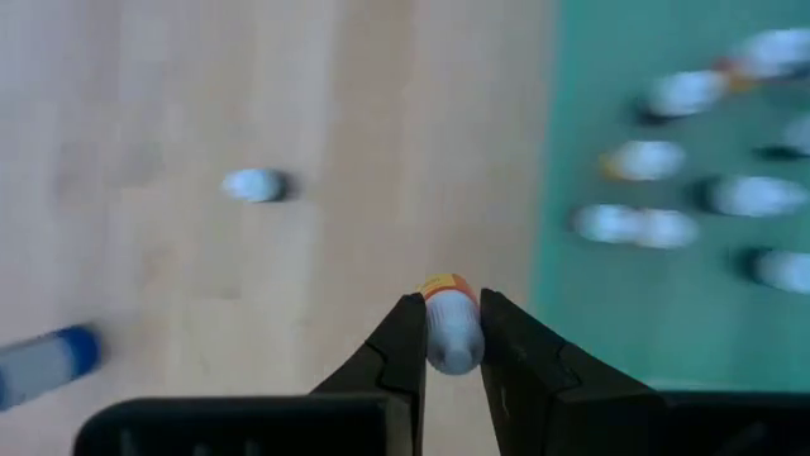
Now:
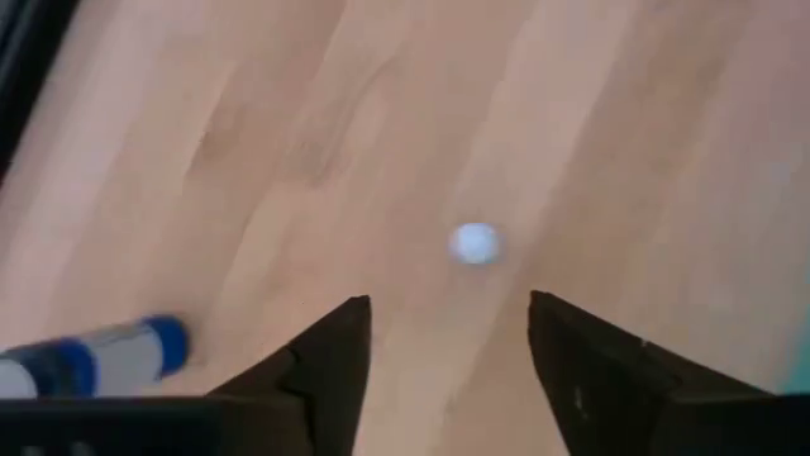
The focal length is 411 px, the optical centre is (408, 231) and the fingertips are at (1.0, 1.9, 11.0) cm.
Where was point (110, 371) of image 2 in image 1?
[20, 376]
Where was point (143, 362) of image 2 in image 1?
[51, 366]
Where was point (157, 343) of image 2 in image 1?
[64, 348]
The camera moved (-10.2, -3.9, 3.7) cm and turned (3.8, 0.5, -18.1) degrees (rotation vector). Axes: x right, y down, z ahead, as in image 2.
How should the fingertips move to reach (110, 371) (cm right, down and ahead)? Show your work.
Same point in image 1: (20, 376)
Lens distortion: small
With the camera's turn undone = (20, 376) rotated by (-3.8, -0.5, 18.1) degrees = (-24, 275)
Parallax in x = -24 − 110 = -134 px
Pixels from centre = -24 − 408 = -432 px
Depth = (focal length × move right − pixels from centre × move ahead) ÷ parallax = (411 × (-10.2) − (-432) × 3.7) ÷ (-134) = (-4192.2 − (-1598.4)) ÷ (-134) = -2593.8 ÷ (-134) = 19.4 cm
Right of the camera ≈ -14.3 cm
Down from the camera ≈ 6.7 cm
Offset = (right, down, depth) − fingertips = (-14.3, 6.7, 19.4) − (1.0, 1.9, 11.0) = (-15.3, 4.8, 8.4) cm
Would closing now pinch that exact spot? no
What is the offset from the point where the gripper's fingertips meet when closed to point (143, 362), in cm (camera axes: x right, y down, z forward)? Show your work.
Same point in image 1: (51, 366)
Lens distortion: small
With the camera's turn undone = (51, 366) rotated by (-3.8, -0.5, 18.1) degrees = (10, 275)
Parallax in x = 10 − 143 = -133 px
Pixels from centre = 10 − 408 = -398 px
Depth = (focal length × move right − pixels from centre × move ahead) ÷ parallax = (411 × (-10.2) − (-398) × 3.7) ÷ (-133) = (-4192.2 − (-1472.6)) ÷ (-133) = -2719.6 ÷ (-133) = 20.4 cm
Right of the camera ≈ -13.3 cm
Down from the camera ≈ 6.6 cm
Offset = (right, down, depth) − fingertips = (-13.3, 6.6, 20.4) − (1.0, 1.9, 11.0) = (-14.3, 4.7, 9.4) cm
Would closing now pinch that exact spot? no
